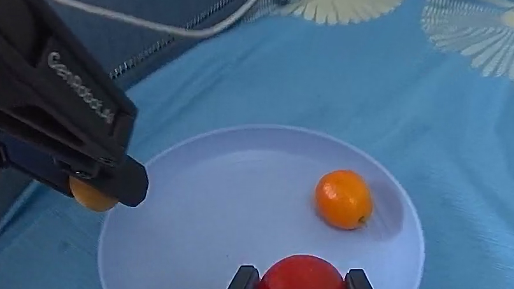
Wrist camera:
- Counting pixel columns from the left edge, does the round orange at (x=341, y=193) come after the middle column?
(A) no
(B) yes
- B
- If the camera panned right, would the round orange at (x=341, y=193)'s distance from the centre of the view grow?
(A) yes
(B) no
- B
